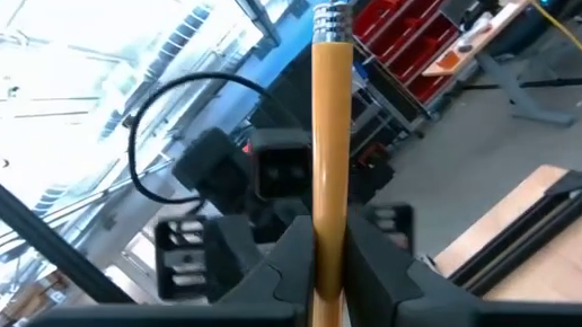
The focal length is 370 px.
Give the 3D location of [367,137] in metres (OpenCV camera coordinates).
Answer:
(0.863, -0.299, 4.144)

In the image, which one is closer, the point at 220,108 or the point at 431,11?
the point at 431,11

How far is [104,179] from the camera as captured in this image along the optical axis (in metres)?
4.533

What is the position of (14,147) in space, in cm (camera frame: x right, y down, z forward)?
(-253.6, -14.9, 324.2)

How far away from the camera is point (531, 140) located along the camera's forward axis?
2452 mm

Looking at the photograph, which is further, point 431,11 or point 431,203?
point 431,11

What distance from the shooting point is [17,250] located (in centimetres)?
363.1

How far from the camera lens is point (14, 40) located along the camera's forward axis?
2.647 m

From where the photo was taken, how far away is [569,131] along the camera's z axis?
2212mm

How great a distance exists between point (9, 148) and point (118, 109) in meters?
1.135

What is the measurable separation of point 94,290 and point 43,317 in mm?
710

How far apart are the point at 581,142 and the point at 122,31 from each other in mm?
3850

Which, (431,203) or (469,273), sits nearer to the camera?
(469,273)

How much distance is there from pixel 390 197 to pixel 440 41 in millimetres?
1819

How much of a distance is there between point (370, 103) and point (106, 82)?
2.902 metres

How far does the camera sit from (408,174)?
372.0 cm

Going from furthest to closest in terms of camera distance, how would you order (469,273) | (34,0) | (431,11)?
(431,11), (34,0), (469,273)

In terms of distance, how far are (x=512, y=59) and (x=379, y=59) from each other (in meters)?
1.557

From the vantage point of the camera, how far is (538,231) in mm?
587

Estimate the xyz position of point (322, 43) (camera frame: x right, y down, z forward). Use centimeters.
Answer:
(0.7, -2.7, 8.2)

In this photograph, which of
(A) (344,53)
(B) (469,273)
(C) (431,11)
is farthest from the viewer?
(C) (431,11)

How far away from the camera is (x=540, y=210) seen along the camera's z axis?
0.613m

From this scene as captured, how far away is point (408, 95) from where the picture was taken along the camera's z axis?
4.076m
